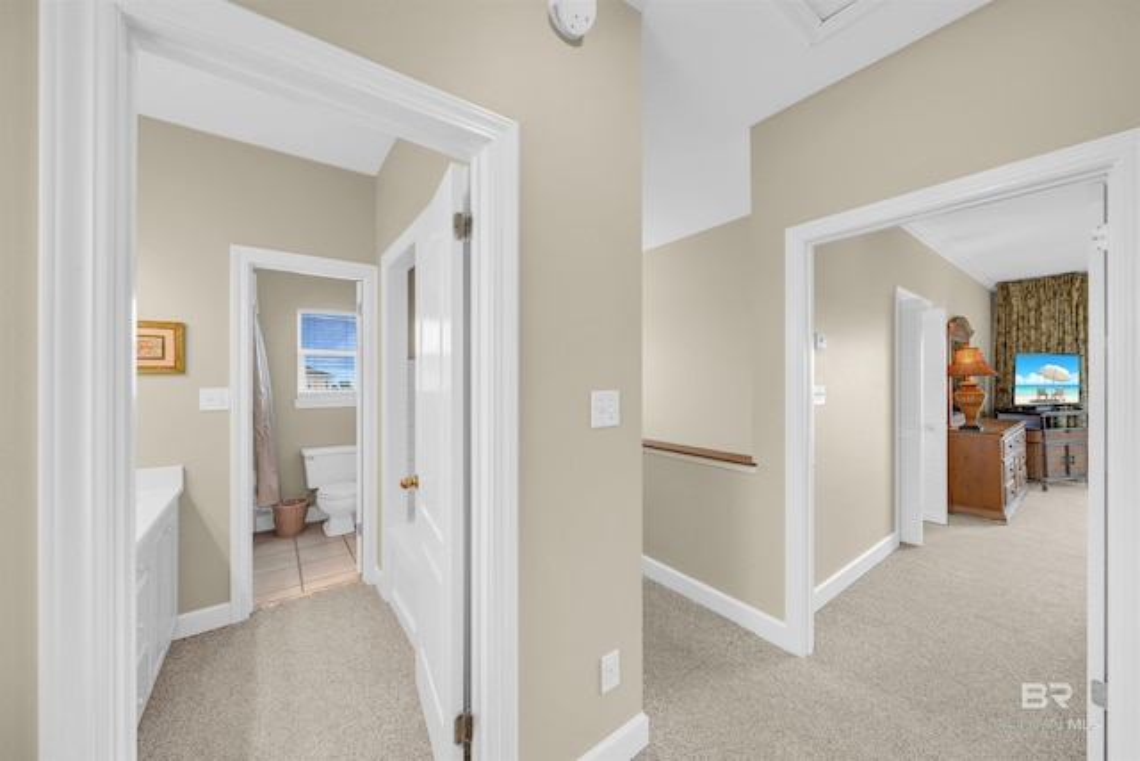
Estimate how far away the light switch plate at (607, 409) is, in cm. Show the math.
Endpoints: (605, 390), (605, 428)
Real size: about 12.3 cm
Size in the image = 428 - 390 = 38 px
Focal length: about 440 px
Distance from the camera = focal length * real size / size in the image = 440 * 12.3 / 38 = 142.4 cm
